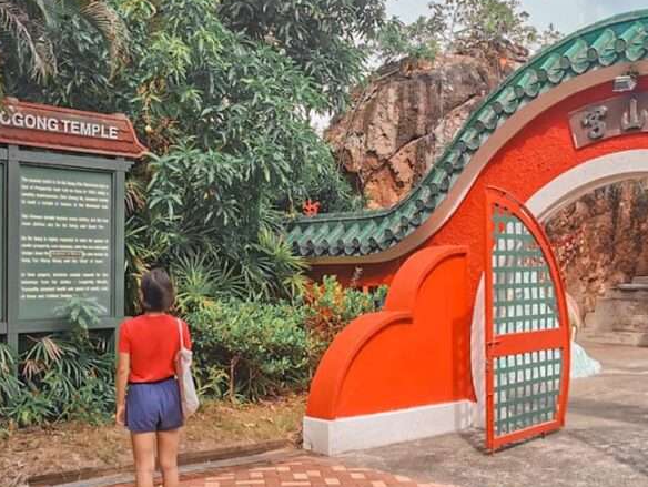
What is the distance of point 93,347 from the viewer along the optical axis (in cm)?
806

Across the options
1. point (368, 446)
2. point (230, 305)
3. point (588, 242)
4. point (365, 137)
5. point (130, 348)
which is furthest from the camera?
point (588, 242)

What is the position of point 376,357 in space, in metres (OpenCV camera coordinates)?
(0.47, 1.02, 7.55)

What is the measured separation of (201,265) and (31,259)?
7.74ft

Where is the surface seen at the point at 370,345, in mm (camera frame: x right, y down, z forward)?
(411, 906, 7495)

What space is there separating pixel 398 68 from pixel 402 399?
10851mm

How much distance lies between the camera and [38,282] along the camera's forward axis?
7.61 metres

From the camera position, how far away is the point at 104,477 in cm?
663

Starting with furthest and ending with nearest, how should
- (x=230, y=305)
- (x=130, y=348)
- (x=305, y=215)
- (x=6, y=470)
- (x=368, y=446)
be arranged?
(x=305, y=215), (x=230, y=305), (x=368, y=446), (x=6, y=470), (x=130, y=348)

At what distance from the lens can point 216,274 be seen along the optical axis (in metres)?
9.73

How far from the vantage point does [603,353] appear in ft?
54.6

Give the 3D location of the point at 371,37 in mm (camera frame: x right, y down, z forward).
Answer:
(741, -3187, 13223)

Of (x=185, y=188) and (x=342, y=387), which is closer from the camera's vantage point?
(x=342, y=387)

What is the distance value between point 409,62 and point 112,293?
10778 millimetres

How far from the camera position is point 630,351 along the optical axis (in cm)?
1724

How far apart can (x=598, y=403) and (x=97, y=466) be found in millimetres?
5958

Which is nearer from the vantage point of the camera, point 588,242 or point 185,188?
point 185,188

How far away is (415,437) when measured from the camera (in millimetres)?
7849

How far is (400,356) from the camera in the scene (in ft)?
25.4

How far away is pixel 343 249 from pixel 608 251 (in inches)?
491

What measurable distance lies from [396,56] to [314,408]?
11580 millimetres

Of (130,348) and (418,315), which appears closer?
(130,348)

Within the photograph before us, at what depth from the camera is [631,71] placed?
7.09m
